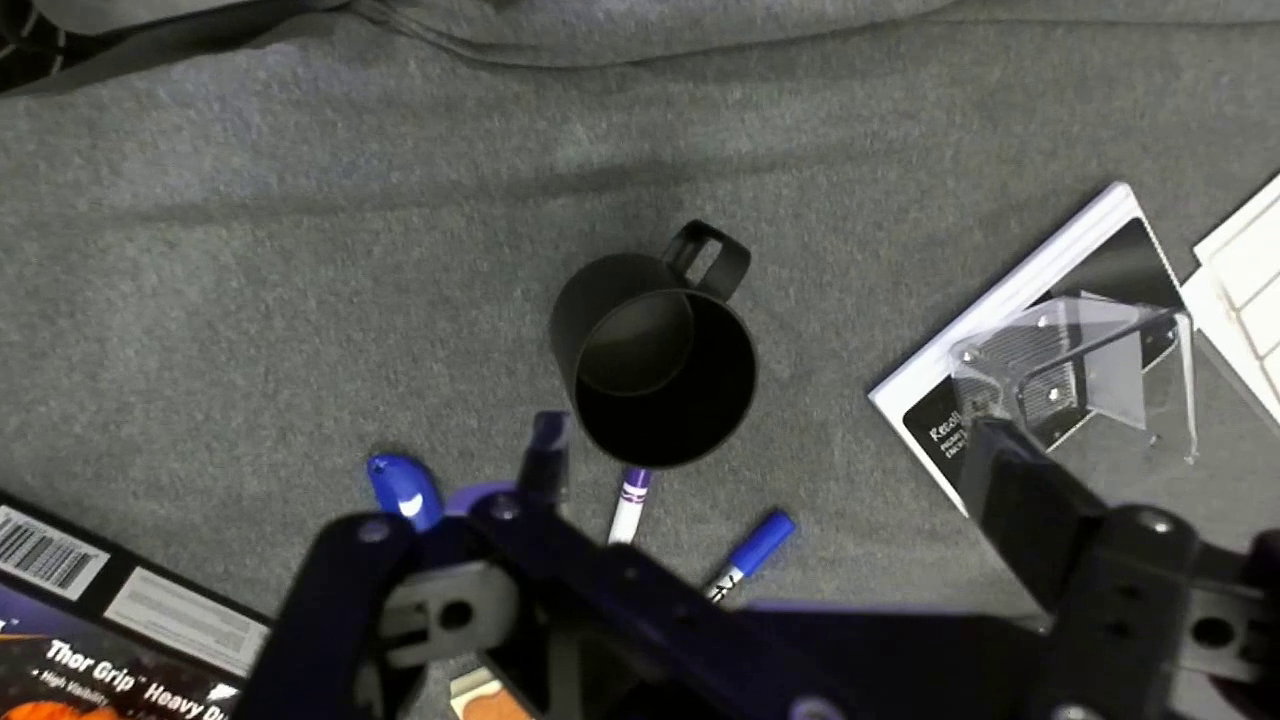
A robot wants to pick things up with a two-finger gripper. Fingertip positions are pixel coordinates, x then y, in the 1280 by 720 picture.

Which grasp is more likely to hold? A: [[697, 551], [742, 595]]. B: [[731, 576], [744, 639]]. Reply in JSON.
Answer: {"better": "A", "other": "finger_hits_object"}

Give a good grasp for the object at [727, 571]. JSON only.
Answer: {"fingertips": [[725, 596], [779, 492]]}

